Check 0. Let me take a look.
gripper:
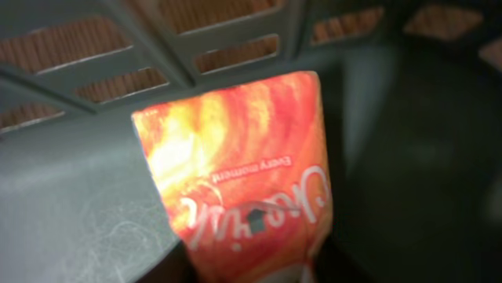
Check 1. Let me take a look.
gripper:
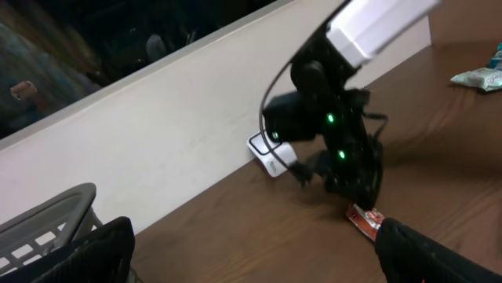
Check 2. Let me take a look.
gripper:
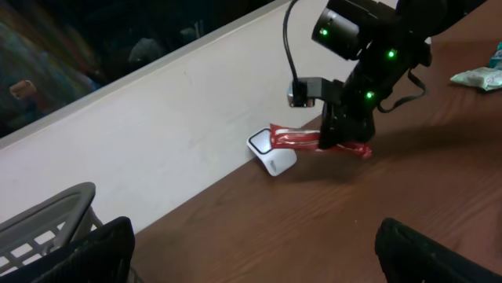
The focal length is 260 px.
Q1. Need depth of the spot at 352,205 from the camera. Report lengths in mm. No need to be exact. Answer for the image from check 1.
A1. It's roughly 447mm from the lens.

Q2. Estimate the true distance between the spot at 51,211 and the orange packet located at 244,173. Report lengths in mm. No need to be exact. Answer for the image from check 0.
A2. They're about 83mm apart.

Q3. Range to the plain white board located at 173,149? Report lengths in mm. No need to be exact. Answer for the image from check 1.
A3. The depth is 689mm.

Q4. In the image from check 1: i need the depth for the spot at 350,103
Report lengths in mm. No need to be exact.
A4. 309mm or so.

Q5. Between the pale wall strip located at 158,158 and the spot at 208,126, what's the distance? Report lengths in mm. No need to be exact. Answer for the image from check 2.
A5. Straight line: 159mm.

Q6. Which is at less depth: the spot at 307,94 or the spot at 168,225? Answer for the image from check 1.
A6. The spot at 307,94, I think.

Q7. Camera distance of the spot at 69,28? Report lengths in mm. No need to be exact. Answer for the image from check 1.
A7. That's 618mm.

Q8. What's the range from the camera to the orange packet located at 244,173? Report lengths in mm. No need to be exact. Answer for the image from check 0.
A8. I'd say 67mm.

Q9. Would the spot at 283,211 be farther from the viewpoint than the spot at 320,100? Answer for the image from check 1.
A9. Yes

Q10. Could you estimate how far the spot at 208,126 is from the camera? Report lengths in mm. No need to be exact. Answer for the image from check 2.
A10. The camera is 706mm from the spot at 208,126.

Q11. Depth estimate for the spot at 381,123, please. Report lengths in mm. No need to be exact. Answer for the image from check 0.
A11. Somewhere near 101mm.

